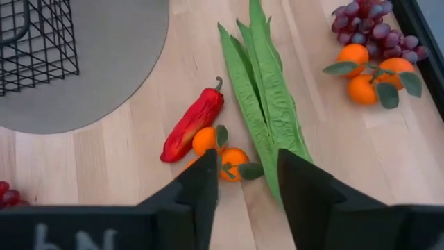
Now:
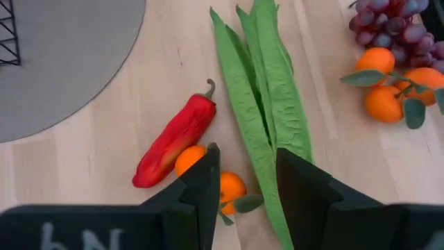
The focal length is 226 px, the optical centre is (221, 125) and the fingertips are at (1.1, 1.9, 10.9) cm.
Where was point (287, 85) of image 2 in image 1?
[275, 75]
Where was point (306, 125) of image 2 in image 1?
[292, 104]
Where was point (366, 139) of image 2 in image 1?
[351, 120]
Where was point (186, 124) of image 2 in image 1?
[200, 110]
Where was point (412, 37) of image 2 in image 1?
[379, 34]
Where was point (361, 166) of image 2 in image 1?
[346, 142]
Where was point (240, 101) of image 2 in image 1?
[241, 91]
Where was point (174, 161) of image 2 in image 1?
[191, 140]
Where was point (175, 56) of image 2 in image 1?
[192, 62]
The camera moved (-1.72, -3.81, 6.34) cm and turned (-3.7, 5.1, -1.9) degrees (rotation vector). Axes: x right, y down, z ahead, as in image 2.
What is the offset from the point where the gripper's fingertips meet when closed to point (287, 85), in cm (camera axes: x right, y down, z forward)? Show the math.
In image 1: (275, 75)
Lens distortion: small
With the camera's turn undone = (275, 75) rotated by (3.7, -5.1, 1.9) degrees = (257, 62)
Shift in x = 257 - 287 = -30 px
Pixels from centre = 257 - 221 = 36 px
Depth = (focal length * move right - pixels from centre * move ahead) / shift = (226 * (-1.72) - 36 * 6.34) / (-30) = (-388.72 - 228.24) / (-30) = -616.96 / (-30) = 20.6 cm
Right of the camera = (x - centre x) * depth / focal length = (287 - 221) * 20.6 / 226 = 6.0 cm
Down from the camera = (y - centre y) * depth / focal length = (85 - 125) * 20.6 / 226 = -3.6 cm
From the fingertips = (right, down, depth) - fingertips = (6.0, -3.6, 20.6) - (1.1, 1.9, 10.9) = (4.9, -5.5, 9.7) cm
Is that point where the fingertips would close? no
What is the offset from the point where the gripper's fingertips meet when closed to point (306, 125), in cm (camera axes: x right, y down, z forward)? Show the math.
In image 1: (292, 104)
Lens distortion: small
With the camera's turn undone = (292, 104) rotated by (3.7, -5.1, 1.9) degrees = (272, 92)
Shift in x = 272 - 306 = -34 px
Pixels from centre = 272 - 221 = 51 px
Depth = (focal length * move right - pixels from centre * move ahead) / shift = (226 * (-1.72) - 51 * 6.34) / (-34) = (-388.72 - 323.34) / (-34) = -712.06 / (-34) = 20.9 cm
Right of the camera = (x - centre x) * depth / focal length = (306 - 221) * 20.9 / 226 = 7.9 cm
Down from the camera = (y - centre y) * depth / focal length = (125 - 125) * 20.9 / 226 = 0.0 cm
From the fingertips = (right, down, depth) - fingertips = (7.9, 0.0, 20.9) - (1.1, 1.9, 10.9) = (6.8, -1.9, 10.0) cm
Is that point where the fingertips would close? no
